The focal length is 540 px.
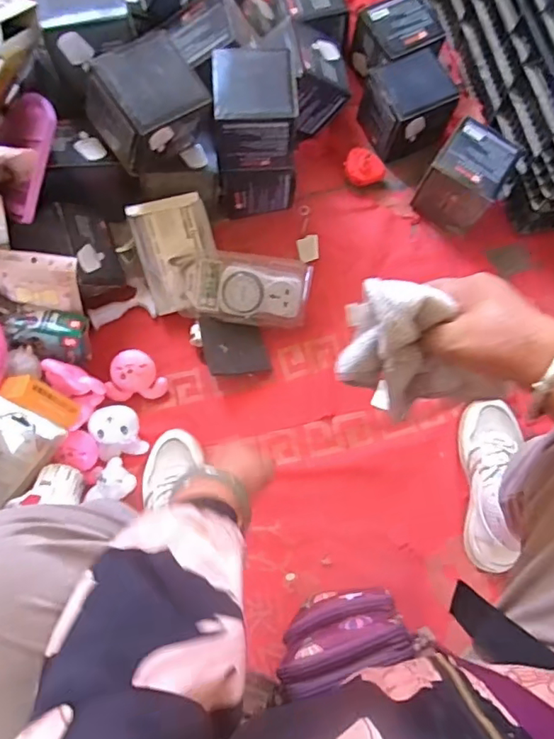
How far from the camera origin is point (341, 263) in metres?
0.90

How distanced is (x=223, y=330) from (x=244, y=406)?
12.5cm

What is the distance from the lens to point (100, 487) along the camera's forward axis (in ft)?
2.48

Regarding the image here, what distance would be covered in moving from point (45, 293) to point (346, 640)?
58.7 centimetres

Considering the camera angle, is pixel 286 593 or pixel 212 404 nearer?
pixel 286 593

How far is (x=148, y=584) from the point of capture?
327 millimetres

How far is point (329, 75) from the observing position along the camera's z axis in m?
0.88

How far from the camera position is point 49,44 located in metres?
0.73

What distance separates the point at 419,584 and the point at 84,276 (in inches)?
25.12

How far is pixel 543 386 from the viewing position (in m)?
0.33

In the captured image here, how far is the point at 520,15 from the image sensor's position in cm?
80.7

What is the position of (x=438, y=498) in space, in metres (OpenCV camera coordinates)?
(0.241, 0.193, 0.801)

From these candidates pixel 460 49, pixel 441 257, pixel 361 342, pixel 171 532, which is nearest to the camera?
pixel 171 532

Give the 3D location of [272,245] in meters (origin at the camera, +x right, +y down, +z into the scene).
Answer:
(-0.008, -0.214, 0.925)

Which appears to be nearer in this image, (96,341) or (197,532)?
(197,532)

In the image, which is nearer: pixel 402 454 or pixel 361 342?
pixel 361 342

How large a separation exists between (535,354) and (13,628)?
0.36 metres

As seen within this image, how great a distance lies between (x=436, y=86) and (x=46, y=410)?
0.79 metres

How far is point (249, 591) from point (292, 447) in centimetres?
21.1

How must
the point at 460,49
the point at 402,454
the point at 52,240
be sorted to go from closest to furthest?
the point at 52,240 < the point at 402,454 < the point at 460,49

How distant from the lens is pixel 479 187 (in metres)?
0.83

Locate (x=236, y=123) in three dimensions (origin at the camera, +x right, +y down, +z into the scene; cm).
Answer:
(-5.5, -33.5, 73.2)

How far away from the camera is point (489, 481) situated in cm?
72.8
